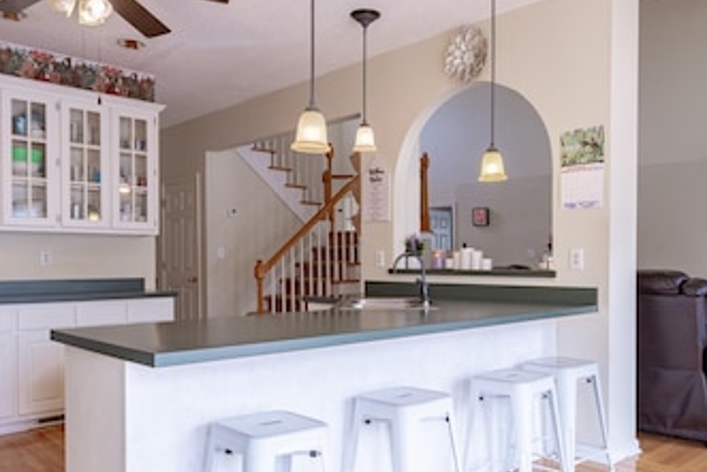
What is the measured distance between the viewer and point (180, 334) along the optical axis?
7.60 feet

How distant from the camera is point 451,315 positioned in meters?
2.98

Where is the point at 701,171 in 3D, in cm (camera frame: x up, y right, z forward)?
(71, 388, 720)

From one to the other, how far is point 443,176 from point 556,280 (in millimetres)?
6140

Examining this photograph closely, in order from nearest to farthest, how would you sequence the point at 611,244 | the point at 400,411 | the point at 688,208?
1. the point at 400,411
2. the point at 611,244
3. the point at 688,208

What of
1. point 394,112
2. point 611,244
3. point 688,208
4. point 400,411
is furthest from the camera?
point 688,208

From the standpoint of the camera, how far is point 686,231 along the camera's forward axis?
7.30 metres

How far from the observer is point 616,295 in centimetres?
362

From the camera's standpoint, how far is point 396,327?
2500 mm

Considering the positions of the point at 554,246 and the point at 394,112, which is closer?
the point at 554,246

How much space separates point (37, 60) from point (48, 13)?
0.82 metres

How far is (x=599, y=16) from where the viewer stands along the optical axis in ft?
12.0

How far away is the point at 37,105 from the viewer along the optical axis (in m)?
4.74

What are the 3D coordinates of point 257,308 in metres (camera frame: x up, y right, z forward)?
(-0.75, -0.97, 6.79)

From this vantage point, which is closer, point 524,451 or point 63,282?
point 524,451

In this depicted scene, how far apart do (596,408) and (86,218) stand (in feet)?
12.2

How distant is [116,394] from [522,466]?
167 centimetres

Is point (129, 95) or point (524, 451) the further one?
point (129, 95)

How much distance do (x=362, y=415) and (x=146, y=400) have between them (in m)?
0.85

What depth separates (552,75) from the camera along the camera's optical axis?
12.7ft

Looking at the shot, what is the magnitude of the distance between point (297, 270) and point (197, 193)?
4.31 ft

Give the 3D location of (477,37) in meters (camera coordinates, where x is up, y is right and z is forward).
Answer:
(1.24, 0.79, 4.20)

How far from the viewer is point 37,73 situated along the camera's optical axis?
195 inches
